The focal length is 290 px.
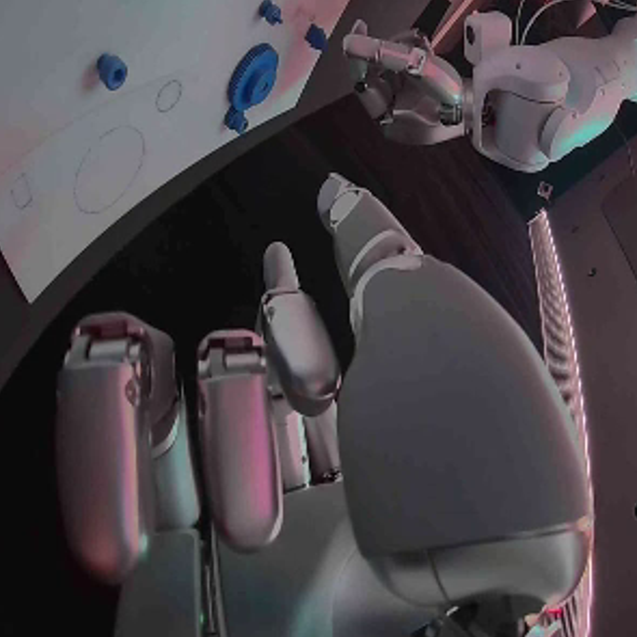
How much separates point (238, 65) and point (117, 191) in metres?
0.14

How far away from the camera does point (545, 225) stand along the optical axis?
205.6 centimetres

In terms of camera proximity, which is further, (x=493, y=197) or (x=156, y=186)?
(x=493, y=197)

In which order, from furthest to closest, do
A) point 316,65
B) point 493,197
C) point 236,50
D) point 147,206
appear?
point 493,197
point 316,65
point 147,206
point 236,50

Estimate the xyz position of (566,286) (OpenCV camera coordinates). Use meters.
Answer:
(1.683, -0.175, 1.518)

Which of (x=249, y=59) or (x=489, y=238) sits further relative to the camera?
(x=489, y=238)

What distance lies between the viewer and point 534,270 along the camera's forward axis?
1.89 metres

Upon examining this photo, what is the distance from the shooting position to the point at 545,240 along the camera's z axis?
1.96 m

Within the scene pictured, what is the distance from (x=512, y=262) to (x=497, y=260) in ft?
0.92

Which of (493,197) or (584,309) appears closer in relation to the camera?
(584,309)

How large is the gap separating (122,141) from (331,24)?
27.9 centimetres

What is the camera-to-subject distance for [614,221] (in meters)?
1.32

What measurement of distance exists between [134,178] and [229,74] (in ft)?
0.37

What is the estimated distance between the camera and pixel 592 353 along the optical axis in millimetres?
1126

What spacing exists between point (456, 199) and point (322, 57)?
1330 millimetres

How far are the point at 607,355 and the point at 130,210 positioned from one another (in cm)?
187.1

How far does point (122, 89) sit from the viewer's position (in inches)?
5.55

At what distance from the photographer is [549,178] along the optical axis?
2.04 metres

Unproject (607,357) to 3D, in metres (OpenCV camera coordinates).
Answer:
(1.493, 0.176, 1.030)

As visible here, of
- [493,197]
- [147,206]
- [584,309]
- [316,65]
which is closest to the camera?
[147,206]

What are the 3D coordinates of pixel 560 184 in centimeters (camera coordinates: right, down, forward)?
(223.7, -102.2, 200.7)

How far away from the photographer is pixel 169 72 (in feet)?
0.55

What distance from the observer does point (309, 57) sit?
325 mm
